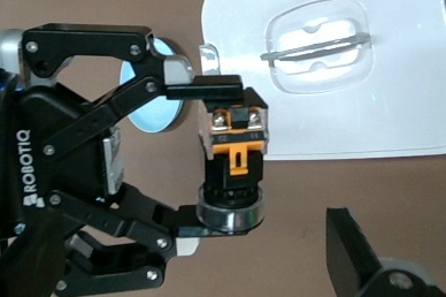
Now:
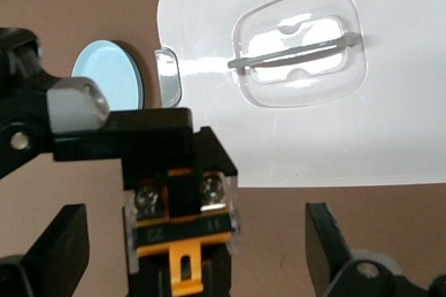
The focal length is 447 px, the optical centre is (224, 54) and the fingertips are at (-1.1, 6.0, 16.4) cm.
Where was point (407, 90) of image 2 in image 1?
[405, 79]
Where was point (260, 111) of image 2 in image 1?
[286, 96]
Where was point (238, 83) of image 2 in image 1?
[269, 73]
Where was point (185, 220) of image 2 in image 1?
[239, 132]
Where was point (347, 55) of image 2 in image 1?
[358, 51]
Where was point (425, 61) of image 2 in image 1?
[420, 56]
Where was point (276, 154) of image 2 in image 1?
[298, 132]
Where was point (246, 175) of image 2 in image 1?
[275, 148]
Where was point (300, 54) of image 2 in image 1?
[320, 50]
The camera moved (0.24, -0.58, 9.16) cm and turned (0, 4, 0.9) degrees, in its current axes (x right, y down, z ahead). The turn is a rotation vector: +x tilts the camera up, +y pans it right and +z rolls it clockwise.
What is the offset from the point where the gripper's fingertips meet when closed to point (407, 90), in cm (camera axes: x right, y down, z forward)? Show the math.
In image 1: (405, 79)
Lens distortion: small
With the camera's turn undone = (405, 79) rotated by (0, -4, -0.9) degrees = (370, 76)
Disparity in x = 370 - 407 = -37 px
Pixels from centre = 370 - 224 = 146 px
Depth = (focal length · move right - pixels from centre · move ahead) / disparity = (447 · 0.24 - 146 · 9.16) / (-37) = (107.28 - 1337.36) / (-37) = -1230.08 / (-37) = 33.2 cm
Right of the camera = (x - centre x) · depth / focal length = (407 - 224) · 33.2 / 447 = 13.6 cm
Down from the camera = (y - centre y) · depth / focal length = (90 - 54) · 33.2 / 447 = 2.7 cm
From the fingertips = (right, down, depth) - fingertips = (13.6, 2.7, 33.2) - (-1.1, 6.0, 16.4) = (14.7, -3.3, 16.8) cm
Between the fingers? no
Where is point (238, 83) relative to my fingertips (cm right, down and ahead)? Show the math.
In image 1: (269, 73)
Lens distortion: small, but there's too little parallax to triangulate reliably
Depth ≈ 42.4 cm
Right of the camera = (x - centre x) · depth / focal length = (238 - 224) · 42.4 / 447 = 1.3 cm
Down from the camera = (y - centre y) · depth / focal length = (83 - 54) · 42.4 / 447 = 2.8 cm
From the fingertips = (right, down, depth) - fingertips = (1.3, 2.8, 42.4) - (-1.1, 6.0, 16.4) = (2.4, -3.2, 26.0) cm
Between the fingers? no
